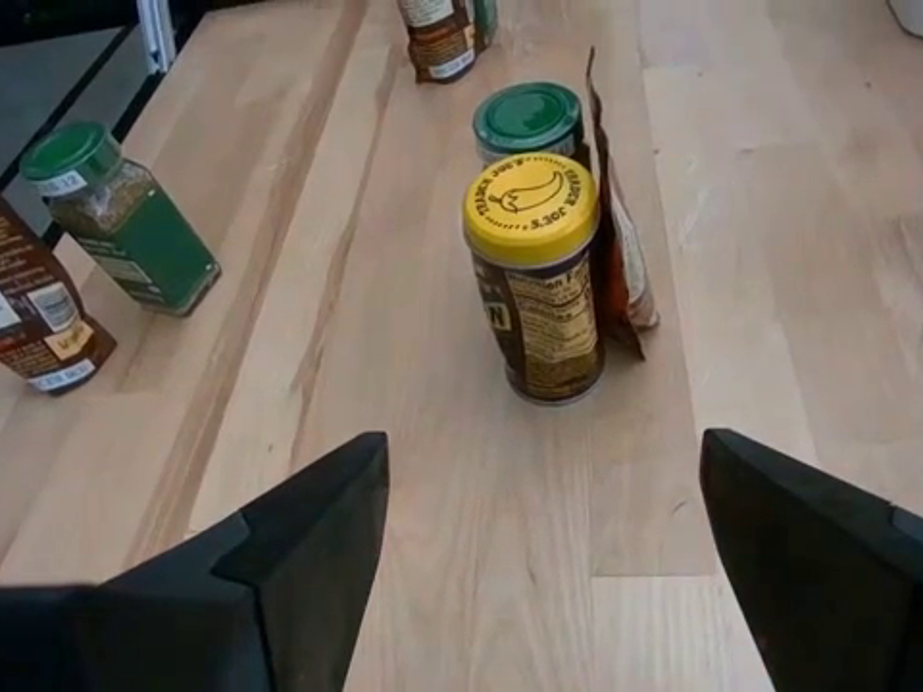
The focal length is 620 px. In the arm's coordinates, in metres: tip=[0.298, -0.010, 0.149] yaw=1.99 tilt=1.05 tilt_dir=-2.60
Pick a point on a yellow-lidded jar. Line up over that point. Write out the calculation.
Yellow-lidded jar: at (537, 270)
Going straight down, the gripper lands at: (598, 656)
Gap right in the picture ≈ -0.005 m
Gap up in the picture ≈ 0.103 m
Picture right, in the arm's axes = (cos(yaw), sin(yaw)) = (cos(1.99), sin(1.99)) = (-0.407, 0.913)
Picture up, in the arm's axes = (-sin(yaw), cos(yaw)) = (-0.913, -0.407)
Move = gap right × picture right + gap up × picture up = -0.005 × (-0.407, 0.913) + 0.103 × (-0.913, -0.407) = (-0.092, -0.046) m
Target = tip + move = (0.298, -0.010) + (-0.092, -0.046) = (0.206, -0.056) m
Length of the move = √((-0.092)² + (-0.046)²) = 0.103 m
Lined up to begin with (within 0.02 m)? 0.103 ≥ 0.02, so no
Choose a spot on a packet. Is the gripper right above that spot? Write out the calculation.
Packet: at (618, 214)
Going straight down, the gripper lands at: (598, 656)
Gap right in the picture ≈ 0.026 m
Gap up in the picture ≈ 0.126 m
Picture right, in the arm's axes = (cos(yaw), sin(yaw)) = (cos(1.99), sin(1.99)) = (-0.407, 0.913)
Picture up, in the arm's axes = (-sin(yaw), cos(yaw)) = (-0.913, -0.407)
Move = gap right × picture right + gap up × picture up = 0.026 × (-0.407, 0.913) + 0.126 × (-0.913, -0.407) = (-0.126, -0.028) m
Target = tip + move = (0.298, -0.010) + (-0.126, -0.028) = (0.172, -0.038) m
Length of the move = √((-0.126)² + (-0.028)²) = 0.129 m
Lined up (within 0.02 m)? 0.129 ≥ 0.02, so no
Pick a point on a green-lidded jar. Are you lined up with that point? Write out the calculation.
Green-lidded jar: at (527, 118)
Going straight down, the gripper lands at: (598, 656)
Gap right in the picture ≈ -0.003 m
Gap up in the picture ≈ 0.173 m
Picture right, in the arm's axes = (cos(yaw), sin(yaw)) = (cos(1.99), sin(1.99)) = (-0.407, 0.913)
Picture up, in the arm's axes = (-sin(yaw), cos(yaw)) = (-0.913, -0.407)
Move = gap right × picture right + gap up × picture up = -0.003 × (-0.407, 0.913) + 0.173 × (-0.913, -0.407) = (-0.157, -0.073) m
Target = tip + move = (0.298, -0.010) + (-0.157, -0.073) = (0.141, -0.083) m
Length of the move = √((-0.157)² + (-0.073)²) = 0.173 m
Lined up (within 0.02 m)? 0.173 ≥ 0.02, so no
